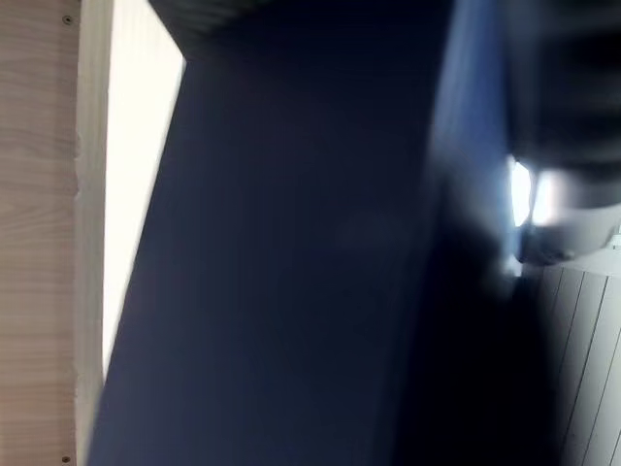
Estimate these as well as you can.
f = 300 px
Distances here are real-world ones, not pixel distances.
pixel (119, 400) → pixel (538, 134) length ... 13.3 cm
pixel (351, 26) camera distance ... 5.9 cm
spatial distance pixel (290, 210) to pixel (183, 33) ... 4.8 cm
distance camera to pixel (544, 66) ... 7.7 cm
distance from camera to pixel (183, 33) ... 6.8 cm
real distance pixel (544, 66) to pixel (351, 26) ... 5.5 cm
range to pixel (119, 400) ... 6.6 cm
